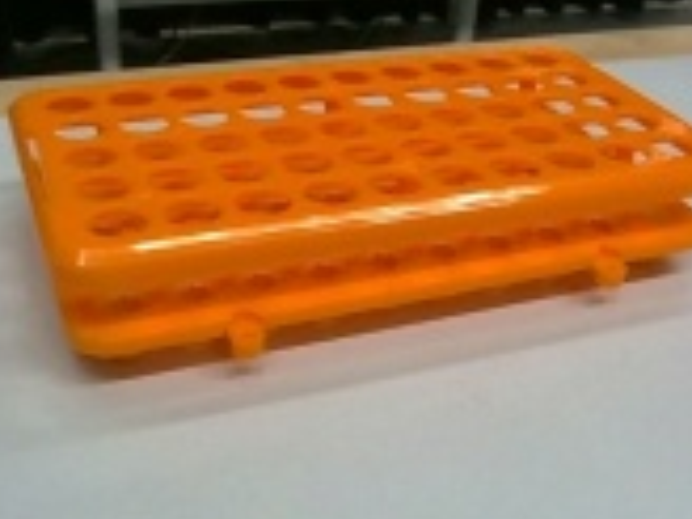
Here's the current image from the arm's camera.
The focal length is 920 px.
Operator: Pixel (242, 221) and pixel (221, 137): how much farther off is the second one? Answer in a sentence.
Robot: The difference in camera distance, pixel (221, 137) minus pixel (242, 221), is 1.9 inches.
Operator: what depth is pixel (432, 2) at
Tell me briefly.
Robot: The distance from the camera to pixel (432, 2) is 94.9 inches.
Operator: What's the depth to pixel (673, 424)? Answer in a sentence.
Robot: From the viewpoint of this photo, pixel (673, 424) is 11.2 inches away.
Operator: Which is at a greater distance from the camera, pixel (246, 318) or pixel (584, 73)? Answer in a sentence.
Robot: Of pixel (246, 318) and pixel (584, 73), the one with the larger depth is pixel (584, 73).
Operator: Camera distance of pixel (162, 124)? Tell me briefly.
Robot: Judging by eye, pixel (162, 124) is 13.6 inches from the camera.
